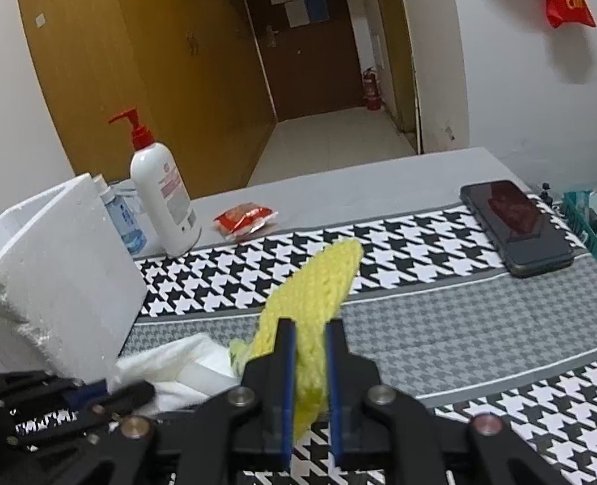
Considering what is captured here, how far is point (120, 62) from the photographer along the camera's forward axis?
1196 mm

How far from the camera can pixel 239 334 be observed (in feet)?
1.00

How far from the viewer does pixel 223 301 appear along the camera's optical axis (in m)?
0.35

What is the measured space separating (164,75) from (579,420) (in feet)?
5.93

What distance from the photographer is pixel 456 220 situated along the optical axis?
0.36m

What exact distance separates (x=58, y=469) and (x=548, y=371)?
0.32 metres

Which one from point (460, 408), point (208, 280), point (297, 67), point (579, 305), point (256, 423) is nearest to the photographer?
point (256, 423)

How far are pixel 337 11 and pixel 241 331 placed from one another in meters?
3.73

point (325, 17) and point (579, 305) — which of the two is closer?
point (579, 305)

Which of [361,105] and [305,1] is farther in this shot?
[361,105]

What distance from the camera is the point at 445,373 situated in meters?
0.22

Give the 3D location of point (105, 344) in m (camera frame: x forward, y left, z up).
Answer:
(0.295, 0.191, -0.100)

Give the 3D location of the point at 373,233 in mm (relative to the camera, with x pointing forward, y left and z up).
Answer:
(382, -83, 10)

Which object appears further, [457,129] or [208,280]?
[457,129]

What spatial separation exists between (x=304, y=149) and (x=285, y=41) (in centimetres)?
144.4

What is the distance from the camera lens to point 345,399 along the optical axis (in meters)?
0.08

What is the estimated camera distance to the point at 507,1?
0.85 meters

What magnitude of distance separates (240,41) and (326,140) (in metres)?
1.25

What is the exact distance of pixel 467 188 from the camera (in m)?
0.39

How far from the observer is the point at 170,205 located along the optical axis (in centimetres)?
41.4

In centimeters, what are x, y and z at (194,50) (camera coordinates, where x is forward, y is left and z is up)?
(180.4, 63.5, 115.4)

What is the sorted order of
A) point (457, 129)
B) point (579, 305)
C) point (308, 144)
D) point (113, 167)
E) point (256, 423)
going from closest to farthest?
1. point (256, 423)
2. point (579, 305)
3. point (457, 129)
4. point (113, 167)
5. point (308, 144)

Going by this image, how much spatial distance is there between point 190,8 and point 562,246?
227.8cm
